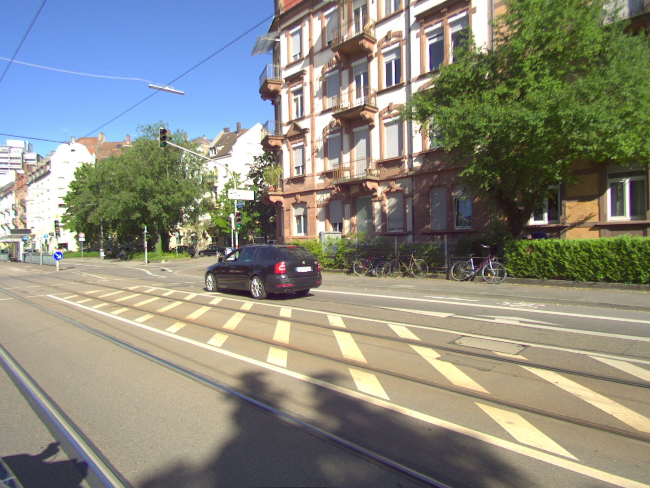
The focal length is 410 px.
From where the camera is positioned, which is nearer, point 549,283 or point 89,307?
point 89,307

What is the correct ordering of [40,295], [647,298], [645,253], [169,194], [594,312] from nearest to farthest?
[594,312] < [647,298] < [645,253] < [40,295] < [169,194]

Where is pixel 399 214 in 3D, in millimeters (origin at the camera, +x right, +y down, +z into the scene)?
(3788, -1509, 21246)

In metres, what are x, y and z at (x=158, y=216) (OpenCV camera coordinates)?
(-15.49, -2.45, 36.61)

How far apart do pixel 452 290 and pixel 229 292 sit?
644cm

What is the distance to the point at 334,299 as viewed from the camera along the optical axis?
1116 centimetres

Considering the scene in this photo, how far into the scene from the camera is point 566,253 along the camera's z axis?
11.5 m

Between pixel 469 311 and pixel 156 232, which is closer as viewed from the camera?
pixel 469 311

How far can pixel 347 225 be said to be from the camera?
918 inches

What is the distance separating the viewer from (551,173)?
12.6 meters

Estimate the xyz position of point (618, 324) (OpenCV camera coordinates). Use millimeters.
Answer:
(4927, 1318, 7209)

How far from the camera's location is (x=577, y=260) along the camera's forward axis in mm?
11384

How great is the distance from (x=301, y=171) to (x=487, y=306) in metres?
18.5

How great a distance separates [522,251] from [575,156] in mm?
2838

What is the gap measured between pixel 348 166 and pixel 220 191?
47.6 metres

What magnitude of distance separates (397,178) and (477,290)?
10.2 meters

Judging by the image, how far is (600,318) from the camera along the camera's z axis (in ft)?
25.7

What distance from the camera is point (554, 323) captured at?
735cm

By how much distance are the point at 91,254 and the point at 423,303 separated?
197 feet

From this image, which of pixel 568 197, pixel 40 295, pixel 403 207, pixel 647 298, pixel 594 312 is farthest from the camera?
pixel 403 207

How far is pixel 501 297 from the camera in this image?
10.5 m

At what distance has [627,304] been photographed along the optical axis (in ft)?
28.9

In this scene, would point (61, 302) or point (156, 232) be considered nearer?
point (61, 302)
